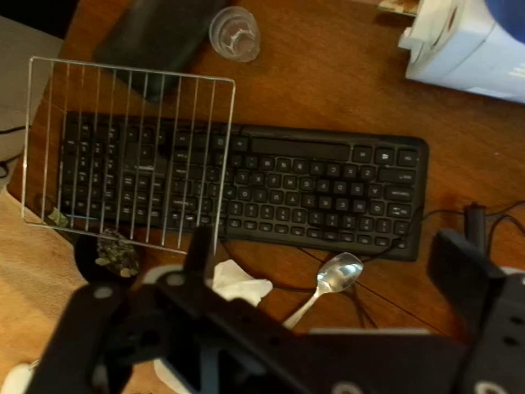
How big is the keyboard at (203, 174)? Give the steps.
Physical size ≈ 44.9 cm
Opposite edges: (60, 158), (423, 200)
Apparent size = √((423 − 60)² + (200 − 158)²) = 365 px
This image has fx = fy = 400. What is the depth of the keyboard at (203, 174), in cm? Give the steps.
Distance from the camera = focal length × physical size / apparent size = 400 × 44.9 / 365 = 49.2 cm
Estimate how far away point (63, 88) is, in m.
0.53
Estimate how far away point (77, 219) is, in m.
0.54
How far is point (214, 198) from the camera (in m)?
0.49
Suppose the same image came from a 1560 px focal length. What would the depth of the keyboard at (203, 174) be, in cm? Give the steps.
Distance from the camera = focal length × physical size / apparent size = 1560 × 44.9 / 365 = 191.9 cm
